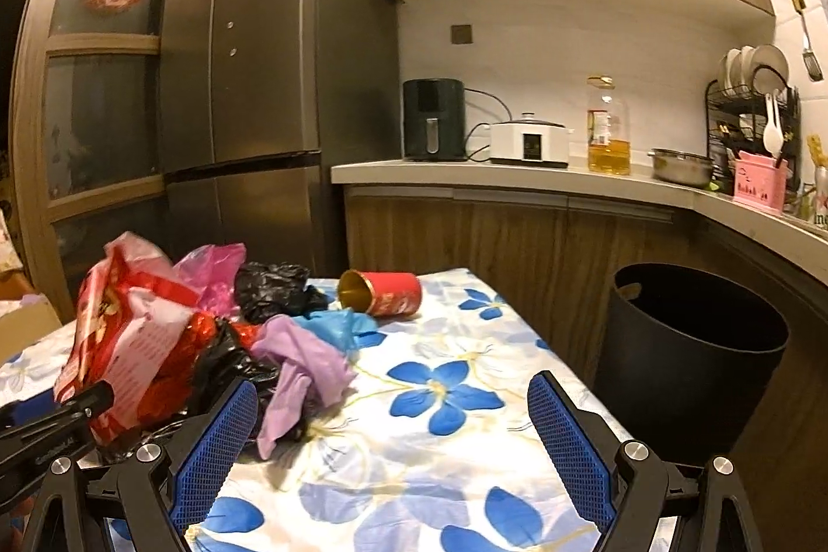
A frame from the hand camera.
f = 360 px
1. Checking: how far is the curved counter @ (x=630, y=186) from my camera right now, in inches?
Approximately 26.9 in
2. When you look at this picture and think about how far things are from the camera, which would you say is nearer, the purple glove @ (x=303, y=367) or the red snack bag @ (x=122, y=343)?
The red snack bag
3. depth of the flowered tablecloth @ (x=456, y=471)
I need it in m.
Approximately 0.203 m
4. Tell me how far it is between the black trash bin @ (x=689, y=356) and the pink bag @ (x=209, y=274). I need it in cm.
Approximately 49.4 cm
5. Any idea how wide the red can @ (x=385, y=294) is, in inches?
Approximately 2.0 in
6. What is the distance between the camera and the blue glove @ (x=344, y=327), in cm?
Approximately 27.9 cm
